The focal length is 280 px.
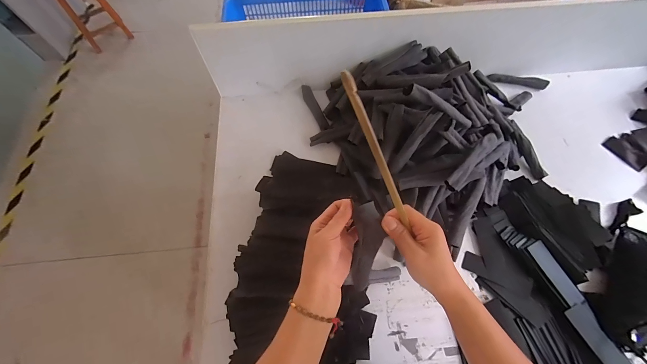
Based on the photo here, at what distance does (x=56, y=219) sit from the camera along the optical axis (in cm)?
159.0

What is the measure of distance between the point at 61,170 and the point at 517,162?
2208 mm

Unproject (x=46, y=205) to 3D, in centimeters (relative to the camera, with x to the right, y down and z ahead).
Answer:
(-158.4, 13.5, 157.5)

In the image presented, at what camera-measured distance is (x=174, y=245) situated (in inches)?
73.12

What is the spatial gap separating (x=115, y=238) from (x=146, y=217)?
0.22 metres

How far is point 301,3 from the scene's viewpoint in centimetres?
111.3

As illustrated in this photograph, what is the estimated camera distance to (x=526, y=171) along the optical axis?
78.3 centimetres

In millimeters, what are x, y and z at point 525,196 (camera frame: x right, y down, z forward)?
(533, 39, 728)

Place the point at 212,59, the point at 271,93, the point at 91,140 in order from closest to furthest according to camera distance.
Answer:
1. the point at 212,59
2. the point at 271,93
3. the point at 91,140

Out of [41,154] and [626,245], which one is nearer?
[626,245]

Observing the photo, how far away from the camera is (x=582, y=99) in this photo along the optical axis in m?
0.88

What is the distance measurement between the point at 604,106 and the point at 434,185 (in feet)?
2.33

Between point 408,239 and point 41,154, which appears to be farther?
point 41,154

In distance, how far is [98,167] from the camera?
1.64 m

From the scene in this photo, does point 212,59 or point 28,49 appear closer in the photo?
point 212,59

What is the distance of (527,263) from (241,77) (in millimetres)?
930

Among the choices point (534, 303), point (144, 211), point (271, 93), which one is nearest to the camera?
point (534, 303)

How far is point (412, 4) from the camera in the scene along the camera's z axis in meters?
1.02

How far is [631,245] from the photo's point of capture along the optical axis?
0.69 meters

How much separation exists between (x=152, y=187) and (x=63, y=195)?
449 millimetres

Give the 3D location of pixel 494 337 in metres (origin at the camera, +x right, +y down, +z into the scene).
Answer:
(0.208, 0.190, 0.336)

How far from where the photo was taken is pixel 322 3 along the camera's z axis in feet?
3.66

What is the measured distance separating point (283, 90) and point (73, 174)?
150.8cm
